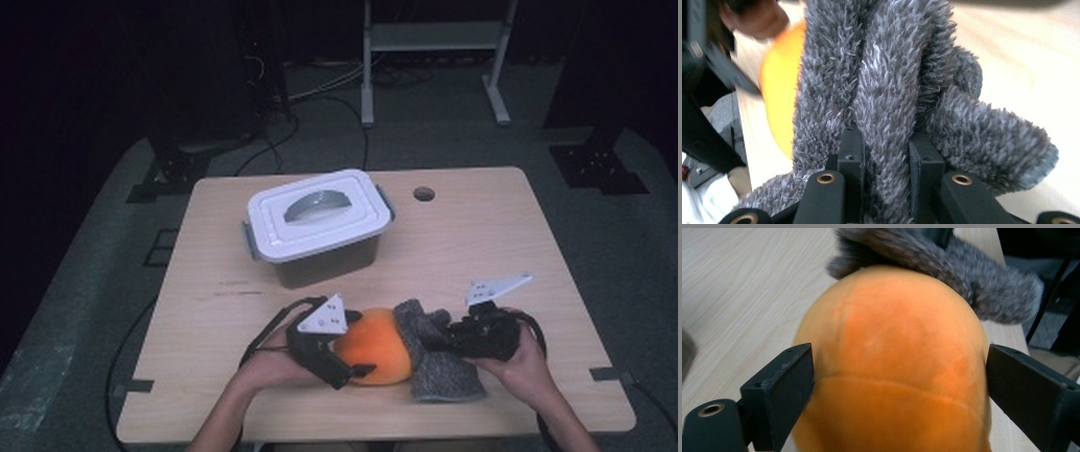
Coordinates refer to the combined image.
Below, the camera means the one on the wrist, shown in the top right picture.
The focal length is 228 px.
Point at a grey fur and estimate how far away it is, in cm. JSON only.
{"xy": [882, 95], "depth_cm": 7.9}
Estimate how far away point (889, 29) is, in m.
0.08
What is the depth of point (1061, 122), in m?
0.15
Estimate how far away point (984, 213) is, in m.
0.05
